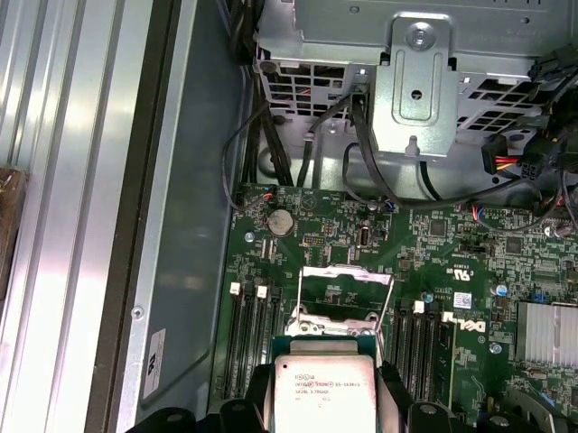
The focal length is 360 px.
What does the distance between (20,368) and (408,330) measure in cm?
33.5

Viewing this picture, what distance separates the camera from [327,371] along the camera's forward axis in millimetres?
150

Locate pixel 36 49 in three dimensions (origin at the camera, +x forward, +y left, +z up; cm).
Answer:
(33.9, 24.1, 16.6)

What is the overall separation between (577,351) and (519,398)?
7.0cm

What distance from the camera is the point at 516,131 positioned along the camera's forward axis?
28.1 centimetres

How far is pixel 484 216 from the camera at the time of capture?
0.909ft

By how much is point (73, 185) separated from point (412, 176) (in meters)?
0.302

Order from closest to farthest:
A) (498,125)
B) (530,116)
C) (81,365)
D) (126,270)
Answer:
(126,270)
(530,116)
(498,125)
(81,365)

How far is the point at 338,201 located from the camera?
11.23 inches

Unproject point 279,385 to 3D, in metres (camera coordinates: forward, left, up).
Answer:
(0.150, 0.003, -0.069)

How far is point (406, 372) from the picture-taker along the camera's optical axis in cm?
26.6

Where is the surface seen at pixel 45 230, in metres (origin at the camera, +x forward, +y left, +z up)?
(0.324, 0.221, -0.008)

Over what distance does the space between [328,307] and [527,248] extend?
160 mm

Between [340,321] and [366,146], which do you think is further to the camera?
[340,321]

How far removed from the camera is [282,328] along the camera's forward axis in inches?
10.80

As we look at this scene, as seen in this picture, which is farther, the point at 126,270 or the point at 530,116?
the point at 530,116

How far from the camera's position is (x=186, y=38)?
146 millimetres

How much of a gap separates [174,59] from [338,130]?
0.182 m

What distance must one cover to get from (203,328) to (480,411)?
213 millimetres

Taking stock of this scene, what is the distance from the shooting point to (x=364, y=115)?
224 millimetres

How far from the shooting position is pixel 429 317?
261 millimetres

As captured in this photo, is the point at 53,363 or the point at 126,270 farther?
the point at 53,363

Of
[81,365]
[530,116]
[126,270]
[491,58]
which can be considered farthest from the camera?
[81,365]
